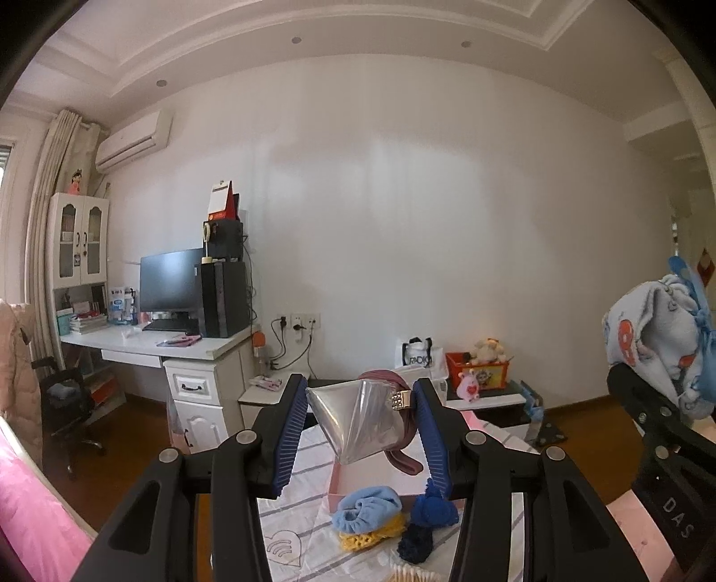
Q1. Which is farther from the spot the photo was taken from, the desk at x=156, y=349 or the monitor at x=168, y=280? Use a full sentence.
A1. Between the desk at x=156, y=349 and the monitor at x=168, y=280, the object deeper in the scene is the monitor.

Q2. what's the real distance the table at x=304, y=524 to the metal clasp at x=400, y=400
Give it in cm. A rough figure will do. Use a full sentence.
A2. Between the table at x=304, y=524 and the metal clasp at x=400, y=400, the distance is 31 centimetres.

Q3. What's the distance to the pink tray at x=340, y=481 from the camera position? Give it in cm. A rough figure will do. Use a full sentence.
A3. The pink tray at x=340, y=481 sits 37 centimetres from the camera.

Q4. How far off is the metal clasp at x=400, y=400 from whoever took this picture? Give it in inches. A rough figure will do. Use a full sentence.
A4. The camera sees the metal clasp at x=400, y=400 at a depth of 4 inches.

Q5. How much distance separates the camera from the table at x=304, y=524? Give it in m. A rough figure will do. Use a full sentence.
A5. From where the picture was taken, the table at x=304, y=524 is about 0.29 metres away.

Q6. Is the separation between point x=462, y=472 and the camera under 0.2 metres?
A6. Yes.

